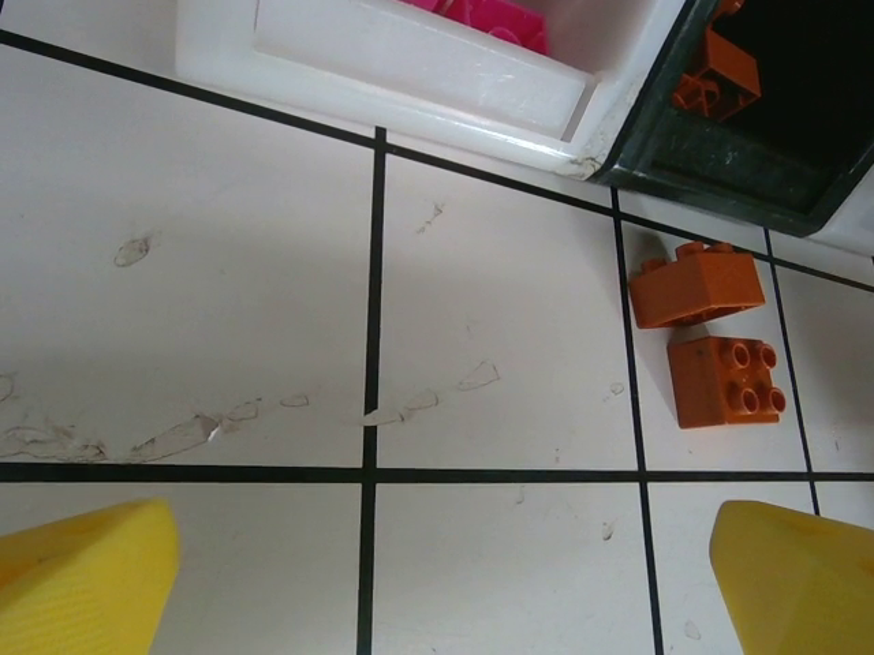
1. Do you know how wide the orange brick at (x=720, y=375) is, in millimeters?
It measures about 36mm.
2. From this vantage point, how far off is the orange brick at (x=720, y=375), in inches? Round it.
I'd say 7in.
